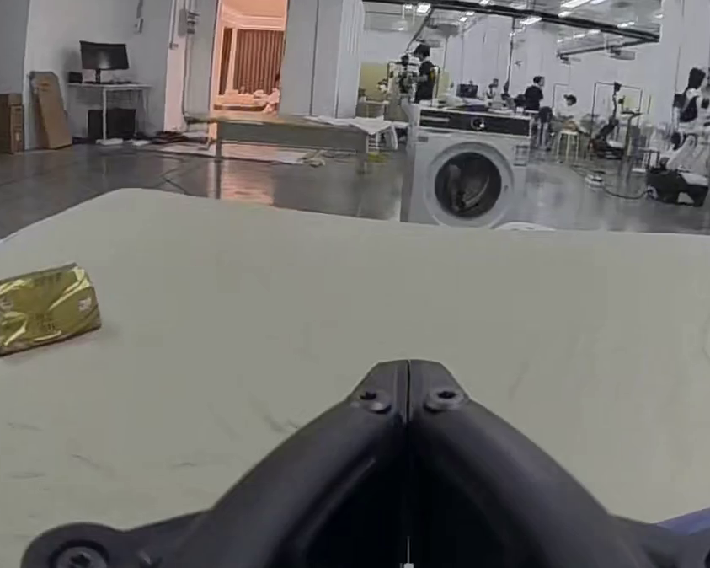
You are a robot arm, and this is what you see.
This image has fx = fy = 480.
Q1. i need the depth for pixel x=176, y=163
In metres, please. Roughly is fine. Tell me briefly.
A1. From where the picture was taken, pixel x=176, y=163 is about 4.8m away.

Q2. Check whether pixel x=72, y=381 lies at a greater depth than pixel x=278, y=133. Reply YES or NO.
A2. NO

Q3. Which of pixel x=359, y=96 or pixel x=423, y=159 is the shorter distance from the camera? Tell me briefly.
A3. Between pixel x=359, y=96 and pixel x=423, y=159, the one more in the foreground is pixel x=423, y=159.

Q4. How far off is pixel x=491, y=171 from whoever took this picture? In metres, please. Roughly is fine. Tell me briefly.
A4. Pixel x=491, y=171 appears at a camera distance of 2.4m.

Q5. How far into the scene is pixel x=116, y=145, counting from the camera? In metres, please. Roughly is fine. Tell me briefly.
A5. The range from the camera to pixel x=116, y=145 is 5.4m.

